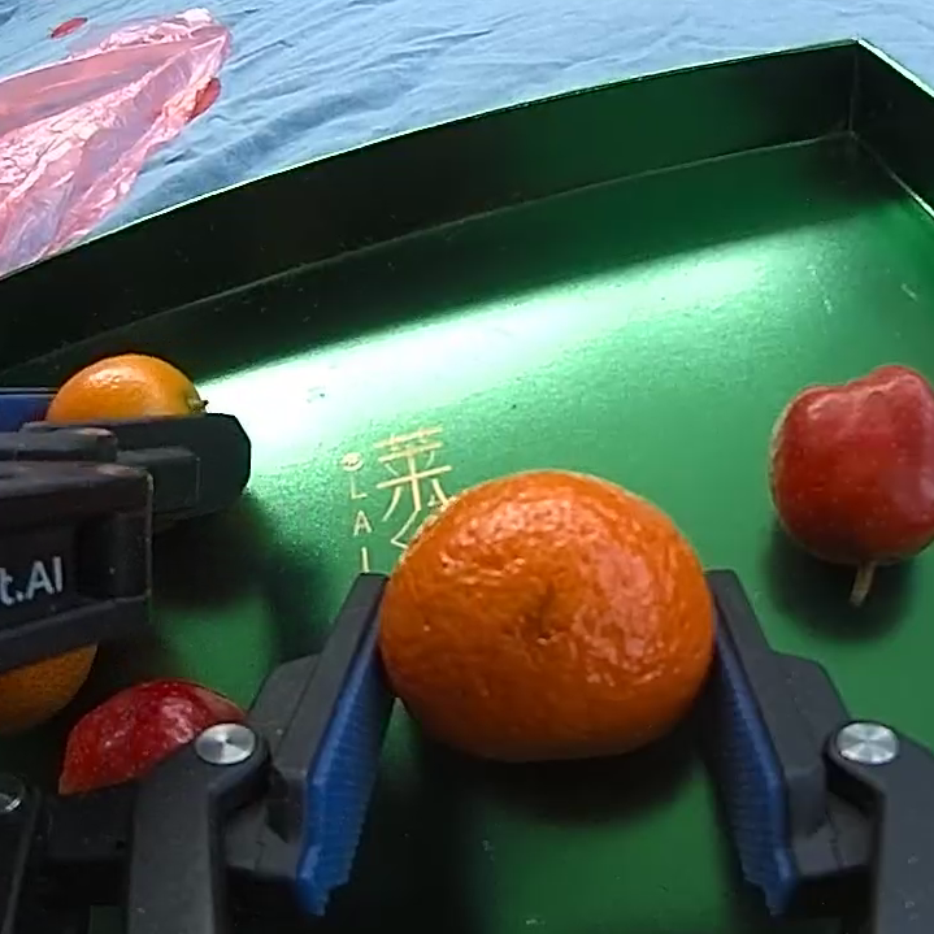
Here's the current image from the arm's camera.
The red apple at pixel (867, 472) and the red fruit at pixel (152, 717) sit about 11.2 cm from each other.
In reality, the yellow-orange round fruit at pixel (550, 612) is 4.2 cm wide.
Of the red apple at pixel (867, 472) and the yellow-orange round fruit at pixel (550, 612), the one in front from the camera's view is the yellow-orange round fruit.
